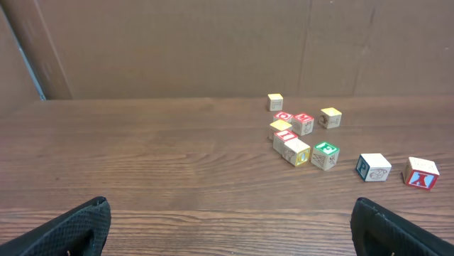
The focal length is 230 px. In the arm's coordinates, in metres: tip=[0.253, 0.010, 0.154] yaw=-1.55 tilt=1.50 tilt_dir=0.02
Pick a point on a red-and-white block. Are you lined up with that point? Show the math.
Red-and-white block: at (301, 120)
Where the gripper would land, going straight down: below the picture
Gap right in the picture ~ 0.139 m
Gap up in the picture ~ 0.319 m
Picture right, in the arm's axes = (cos(yaw), sin(yaw)) = (cos(-1.55), sin(-1.55)) = (0.021, -1.000)
Picture up, in the arm's axes = (-sin(yaw), cos(yaw)) = (1.000, 0.021)
Move = gap right * picture right + gap up * picture up = 0.139 * (0.021, -1.000) + 0.319 * (1.000, 0.021) = (0.322, -0.132) m
New position = tip + move = (0.253, 0.010) + (0.322, -0.132) = (0.575, -0.122) m
Distance to move = sqrt(0.322**2 + (-0.132)**2) = 0.348 m
Lined up (within 0.02 m)? 0.348 >= 0.02, so no
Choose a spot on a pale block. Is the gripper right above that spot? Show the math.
Pale block: at (296, 149)
Where the gripper would land, going straight down: below the picture
Gap right in the picture ~ 0.106 m
Gap up in the picture ~ 0.229 m
Picture right, in the arm's axes = (cos(yaw), sin(yaw)) = (cos(-1.55), sin(-1.55)) = (0.021, -1.000)
Picture up, in the arm's axes = (-sin(yaw), cos(yaw)) = (1.000, 0.021)
Move = gap right * picture right + gap up * picture up = 0.106 * (0.021, -1.000) + 0.229 * (1.000, 0.021) = (0.231, -0.101) m
New position = tip + move = (0.253, 0.010) + (0.231, -0.101) = (0.484, -0.091) m
Distance to move = sqrt(0.231**2 + (-0.101)**2) = 0.252 m
Lined up (within 0.02 m)? 0.252 >= 0.02, so no
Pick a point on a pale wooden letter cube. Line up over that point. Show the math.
Pale wooden letter cube: at (330, 114)
Where the gripper would land, going straight down: below the picture
Gap right in the picture ~ 0.201 m
Gap up in the picture ~ 0.342 m
Picture right, in the arm's axes = (cos(yaw), sin(yaw)) = (cos(-1.55), sin(-1.55)) = (0.021, -1.000)
Picture up, in the arm's axes = (-sin(yaw), cos(yaw)) = (1.000, 0.021)
Move = gap right * picture right + gap up * picture up = 0.201 * (0.021, -1.000) + 0.342 * (1.000, 0.021) = (0.346, -0.194) m
New position = tip + move = (0.253, 0.010) + (0.346, -0.194) = (0.599, -0.184) m
Distance to move = sqrt(0.346**2 + (-0.194)**2) = 0.397 m
Lined up already (within 0.02 m)? 0.397 >= 0.02, so no
